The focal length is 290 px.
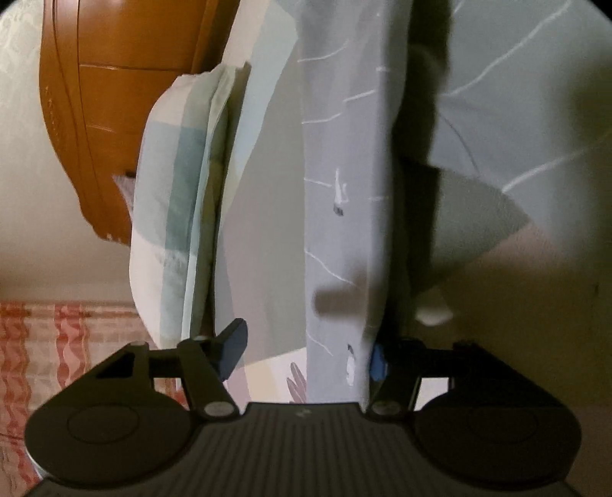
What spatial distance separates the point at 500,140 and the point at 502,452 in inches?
3.17

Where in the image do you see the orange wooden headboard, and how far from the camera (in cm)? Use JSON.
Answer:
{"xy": [88, 114], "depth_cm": 68.8}

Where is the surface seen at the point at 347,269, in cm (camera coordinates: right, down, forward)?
(2.1, 0.5, 13.4)

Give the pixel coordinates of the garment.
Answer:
(340,190)

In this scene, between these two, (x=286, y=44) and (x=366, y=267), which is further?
(x=286, y=44)

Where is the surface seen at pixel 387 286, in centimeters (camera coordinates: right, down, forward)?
(3.4, 1.1, 11.1)

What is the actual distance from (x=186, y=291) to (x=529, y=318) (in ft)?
1.936

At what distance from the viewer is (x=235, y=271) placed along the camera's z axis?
40.2 cm

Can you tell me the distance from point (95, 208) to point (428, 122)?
1.608 m

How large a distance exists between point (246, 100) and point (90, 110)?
0.779m

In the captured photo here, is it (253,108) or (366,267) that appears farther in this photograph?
(253,108)

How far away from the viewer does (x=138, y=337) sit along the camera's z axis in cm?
197.6

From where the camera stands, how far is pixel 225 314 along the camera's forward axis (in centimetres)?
50.0

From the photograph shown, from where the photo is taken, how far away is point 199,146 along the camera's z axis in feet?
1.376

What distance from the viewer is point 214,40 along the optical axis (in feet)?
1.823

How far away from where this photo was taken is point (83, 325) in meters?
1.805

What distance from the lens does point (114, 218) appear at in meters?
1.297

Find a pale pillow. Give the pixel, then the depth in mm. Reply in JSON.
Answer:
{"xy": [175, 214], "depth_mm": 481}

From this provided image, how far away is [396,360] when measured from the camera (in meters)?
0.086

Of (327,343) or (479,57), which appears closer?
(479,57)
